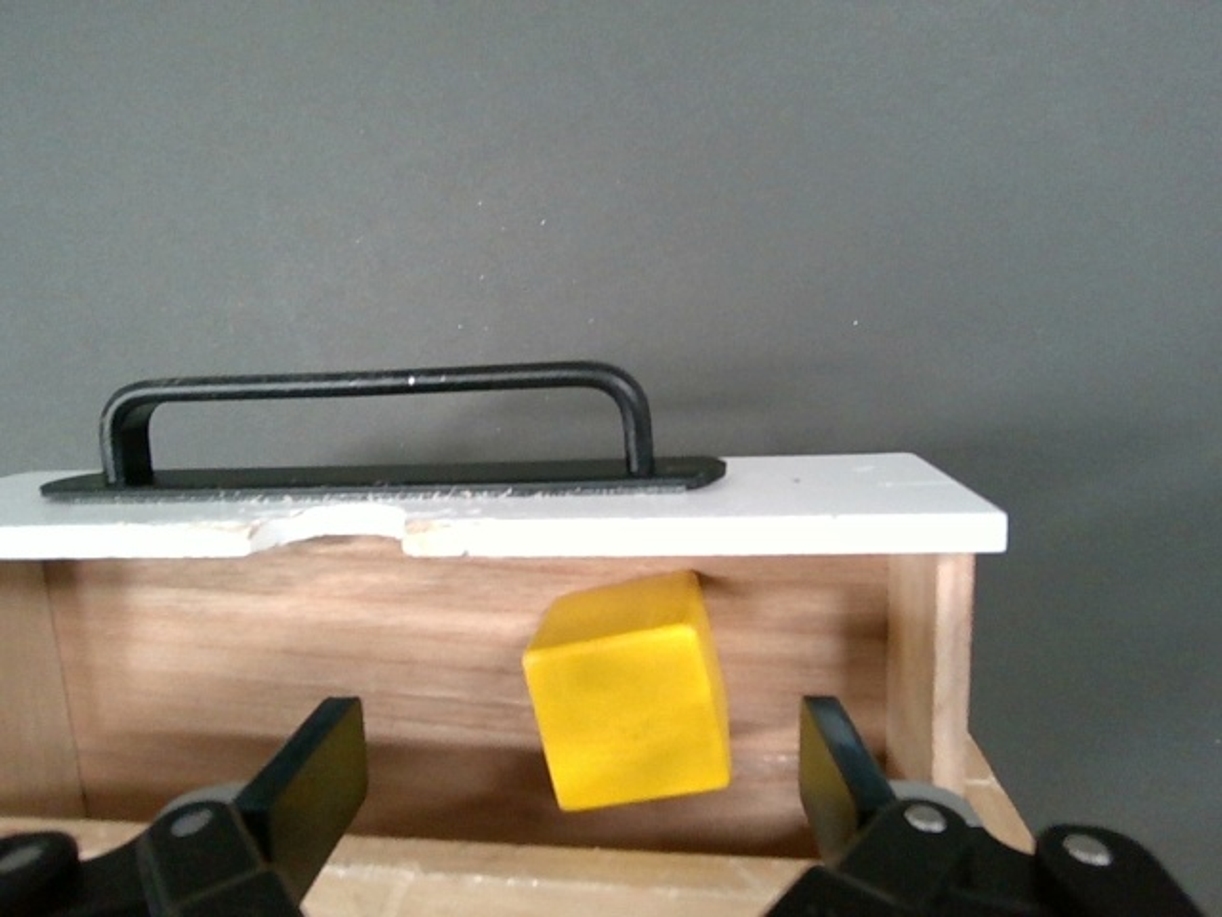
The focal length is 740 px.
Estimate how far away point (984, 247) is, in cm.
32.5
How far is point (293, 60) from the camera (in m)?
0.337
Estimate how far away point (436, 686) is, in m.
0.250
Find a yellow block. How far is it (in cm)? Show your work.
Position in the image: (621, 667)
Edge pixels: (605, 588), (649, 798)
Span in the image = √((649 − 605)² + (798 − 588)²) = 215 px
Actual span ≈ 6.0 cm
Depth = focal length × actual span ÷ span in the image = 740 × 6.0 ÷ 215 = 20.7 cm
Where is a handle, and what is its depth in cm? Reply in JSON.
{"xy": [128, 409], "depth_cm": 21.1}
